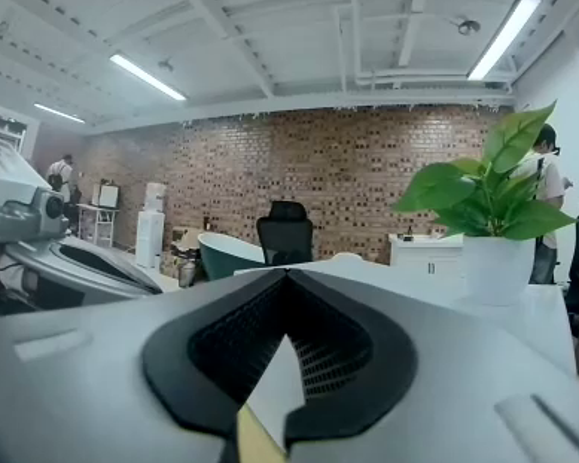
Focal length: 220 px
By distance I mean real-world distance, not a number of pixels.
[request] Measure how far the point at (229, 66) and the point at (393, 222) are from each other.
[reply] ~2.93 metres
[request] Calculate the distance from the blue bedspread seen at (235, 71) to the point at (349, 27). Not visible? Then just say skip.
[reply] skip
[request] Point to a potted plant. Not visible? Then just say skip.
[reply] (487, 192)
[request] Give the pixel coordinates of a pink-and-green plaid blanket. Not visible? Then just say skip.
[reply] skip
